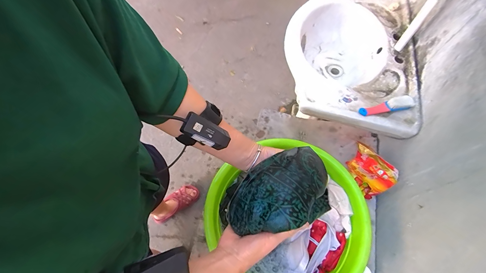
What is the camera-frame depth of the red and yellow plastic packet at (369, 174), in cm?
73.0
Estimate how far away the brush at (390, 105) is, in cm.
64.9
